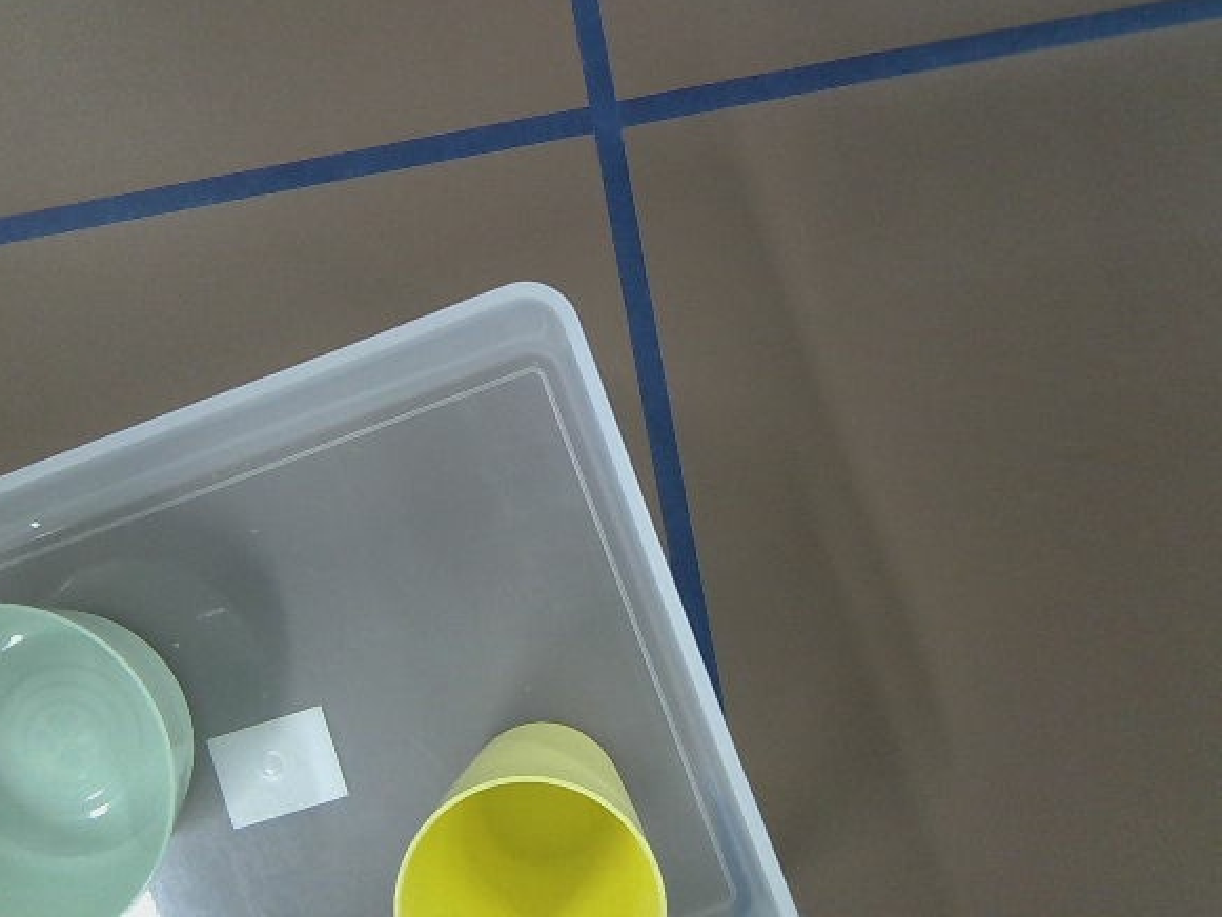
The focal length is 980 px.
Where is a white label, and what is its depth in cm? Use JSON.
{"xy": [276, 766], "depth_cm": 36.3}
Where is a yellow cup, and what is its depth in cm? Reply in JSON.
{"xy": [533, 833], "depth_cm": 35.1}
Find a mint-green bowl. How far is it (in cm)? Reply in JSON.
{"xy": [26, 749], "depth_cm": 36.1}
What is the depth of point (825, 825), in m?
0.36
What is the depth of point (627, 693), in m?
0.36
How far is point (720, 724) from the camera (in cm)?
32.9
